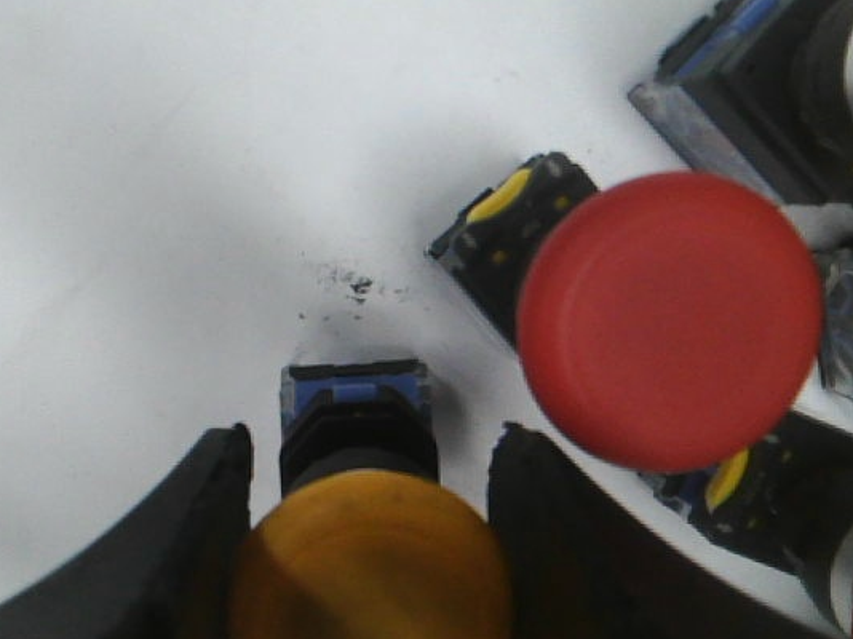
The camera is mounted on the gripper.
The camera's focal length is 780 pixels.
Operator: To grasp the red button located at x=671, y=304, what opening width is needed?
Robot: About 3.7 centimetres
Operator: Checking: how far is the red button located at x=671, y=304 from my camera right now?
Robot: About 9.6 centimetres
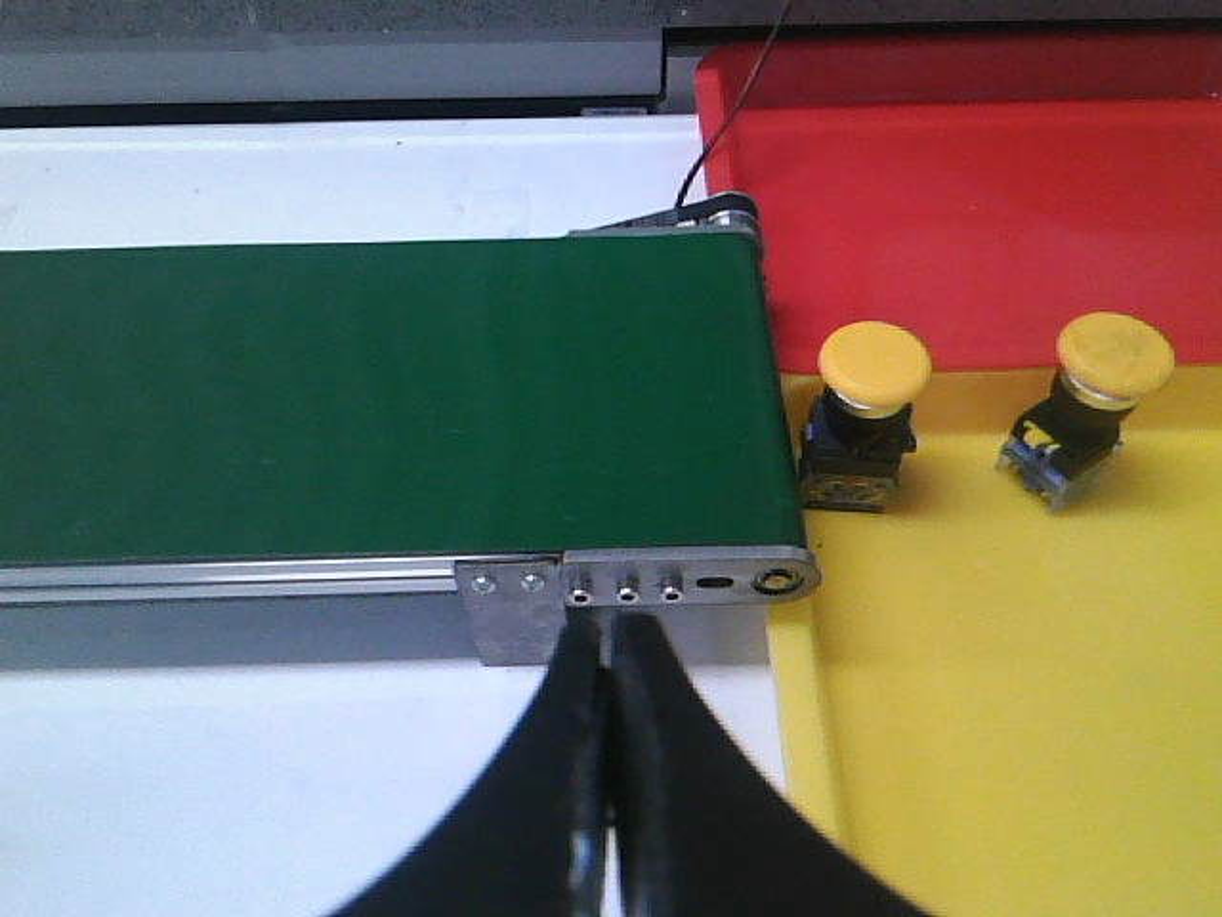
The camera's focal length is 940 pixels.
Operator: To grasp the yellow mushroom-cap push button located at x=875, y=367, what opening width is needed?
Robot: About 3.7 centimetres
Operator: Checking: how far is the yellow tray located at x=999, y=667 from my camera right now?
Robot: About 33.5 centimetres
